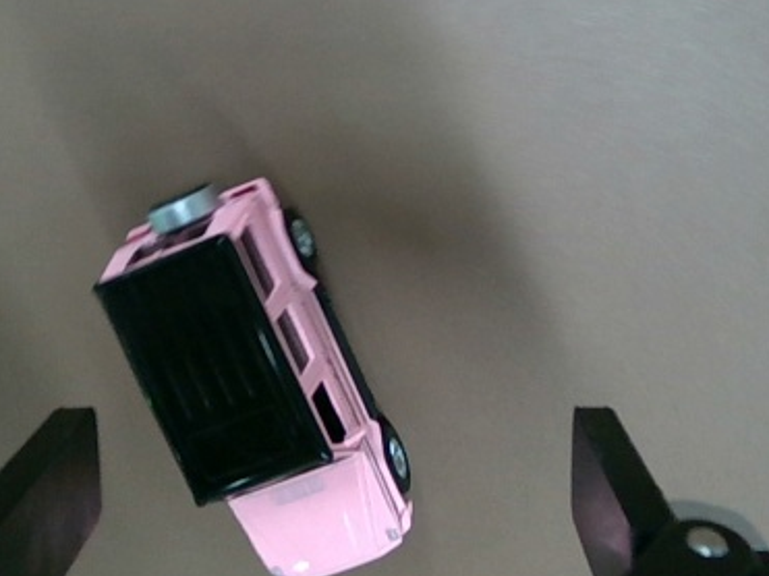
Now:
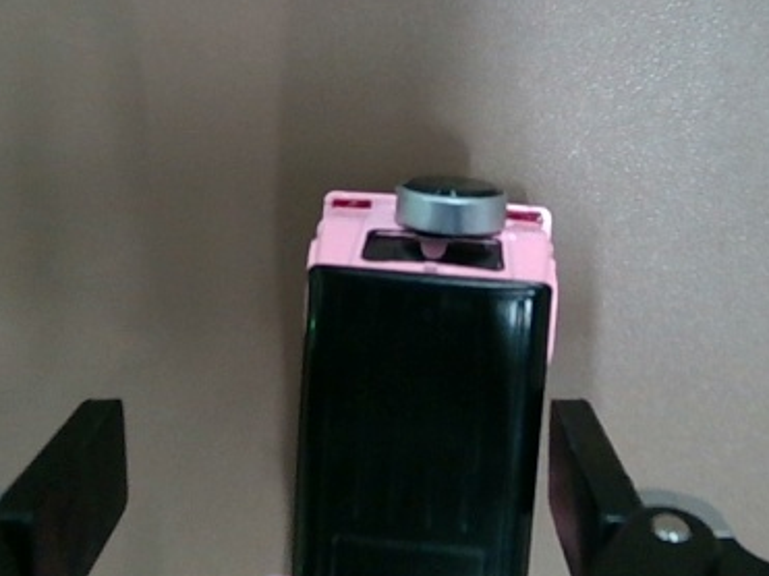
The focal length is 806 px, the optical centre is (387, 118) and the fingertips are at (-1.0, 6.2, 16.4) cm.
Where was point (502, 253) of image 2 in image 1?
[212, 224]
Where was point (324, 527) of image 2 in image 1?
[178, 433]
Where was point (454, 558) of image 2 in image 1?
[259, 415]
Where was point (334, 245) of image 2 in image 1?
[113, 268]
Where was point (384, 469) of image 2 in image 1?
[193, 384]
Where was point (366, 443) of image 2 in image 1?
[176, 374]
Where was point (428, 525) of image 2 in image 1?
[232, 403]
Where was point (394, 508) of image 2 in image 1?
[211, 404]
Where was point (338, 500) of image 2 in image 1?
[177, 414]
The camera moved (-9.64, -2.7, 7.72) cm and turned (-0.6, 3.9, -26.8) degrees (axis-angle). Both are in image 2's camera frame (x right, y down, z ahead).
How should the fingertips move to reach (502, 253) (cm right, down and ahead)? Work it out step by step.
In image 1: (212, 224)
Lens distortion: small
With the camera's turn undone = (212, 224) rotated by (0.6, -3.9, 26.8) degrees = (128, 113)
Parallax in x = 128 − 502 = -374 px
Pixels from centre = 128 − 387 = -259 px
Depth = (focal length × move right − pixels from centre × move ahead) ÷ parallax = (806 × (-9.64) − (-259) × 7.72) ÷ (-374) = (-7769.84 − (-1999.48)) ÷ (-374) = -5770.36 ÷ (-374) = 15.4 cm
Right of the camera = (x − centre x) × depth ÷ focal length = (502 − 387) × 15.4 ÷ 806 = 2.2 cm
Down from the camera = (y − centre y) × depth ÷ focal length = (253 − 118) × 15.4 ÷ 806 = 2.6 cm
Offset = (right, down, depth) − fingertips = (2.2, 2.6, 15.4) − (-1.0, 6.2, 16.4) = (3.2, -3.6, -1.0) cm
Would the fingertips close on that exact spot? no
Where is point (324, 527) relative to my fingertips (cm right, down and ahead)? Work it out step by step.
In image 1: (178, 433)
Lens distortion: small
With the camera's turn undone = (178, 433) rotated by (0.6, -3.9, 26.8) degrees = (-1, 288)
Parallax in x = -1 − 324 = -325 px
Pixels from centre = -1 − 387 = -388 px
Depth = (focal length × move right − pixels from centre × move ahead) ÷ parallax = (806 × (-9.64) − (-388) × 7.72) ÷ (-325) = (-7769.84 − (-2995.36)) ÷ (-325) = -4774.48 ÷ (-325) = 14.7 cm
Right of the camera = (x − centre x) × depth ÷ focal length = (324 − 387) × 14.7 ÷ 806 = -1.1 cm
Down from the camera = (y − centre y) × depth ÷ focal length = (527 − 118) × 14.7 ÷ 806 = 7.5 cm
Offset = (right, down, depth) − fingertips = (-1.1, 7.5, 14.7) − (-1.0, 6.2, 16.4) = (-0.1, 1.3, -1.7) cm
Would the fingertips close on that exact spot? maybe
